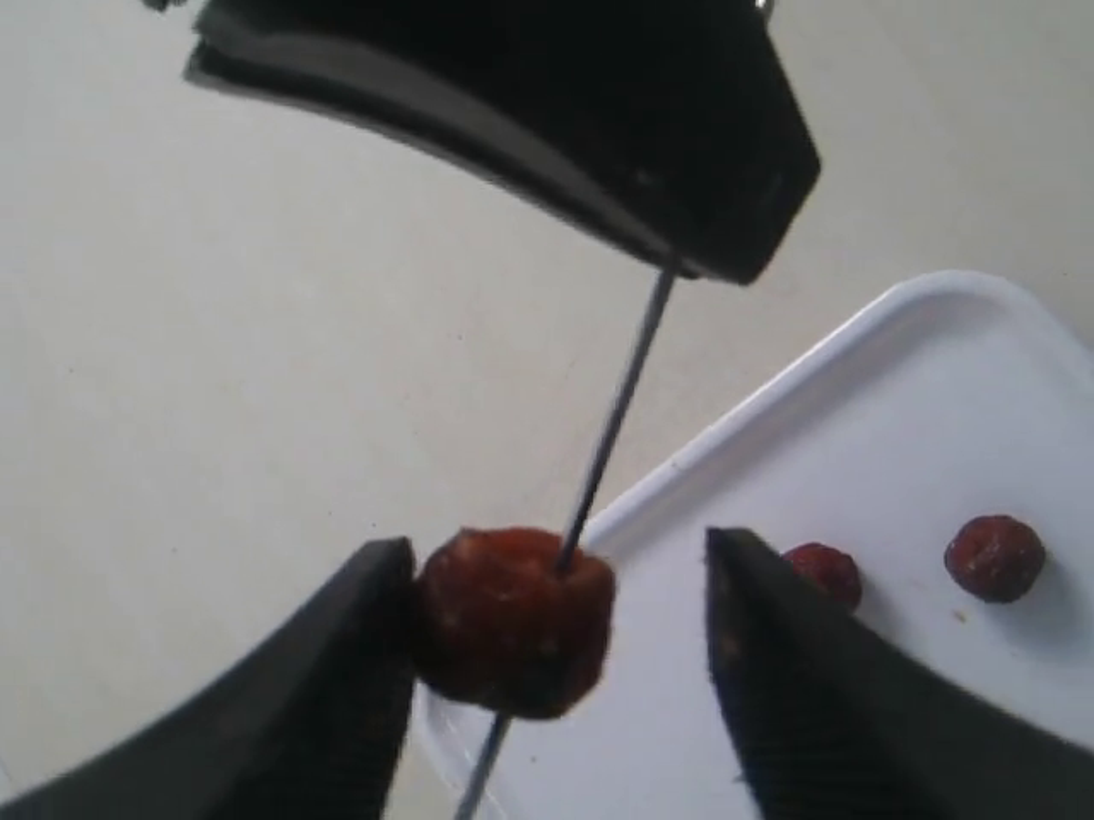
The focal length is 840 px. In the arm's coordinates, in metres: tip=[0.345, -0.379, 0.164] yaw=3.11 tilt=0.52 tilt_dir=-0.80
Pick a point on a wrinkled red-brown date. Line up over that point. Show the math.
Wrinkled red-brown date: at (510, 641)
Going straight down, the gripper lands at: (555, 595)
Error right in the picture ≈ -0.001 m
Error up in the picture ≈ -0.003 m
Picture right, in the arm's axes = (cos(yaw), sin(yaw)) = (cos(3.11), sin(3.11)) = (-1.000, 0.032)
Picture up, in the arm's axes = (-sin(yaw), cos(yaw)) = (-0.032, -1.000)
Move = error right · picture right + error up · picture up = -0.001 · (-1.000, 0.032) + (-0.003) · (-0.032, -1.000) = (0.001, 0.003) m
New position = tip + move = (0.345, -0.379) + (0.001, 0.003) = (0.346, -0.376) m
Length of the move = √(0.001² + 0.003²) = 0.003 m
Lined up before moving (within 0.02 m)? 0.003 < 0.02, so yes
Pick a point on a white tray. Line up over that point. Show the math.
White tray: at (941, 410)
Going straight down, the gripper lands at: (555, 595)
Error right in the picture ≈ 0.058 m
Error up in the picture ≈ 0.020 m
Picture right, in the arm's axes = (cos(yaw), sin(yaw)) = (cos(3.11), sin(3.11)) = (-1.000, 0.032)
Picture up, in the arm's axes = (-sin(yaw), cos(yaw)) = (-0.032, -1.000)
Move = error right · picture right + error up · picture up = 0.058 · (-1.000, 0.032) + 0.020 · (-0.032, -1.000) = (-0.059, -0.018) m
New position = tip + move = (0.345, -0.379) + (-0.059, -0.018) = (0.286, -0.397) m
Length of the move = √((-0.059)² + (-0.018)²) = 0.062 m
Lined up before moving (within 0.02 m)? 0.062 ≥ 0.02, so no
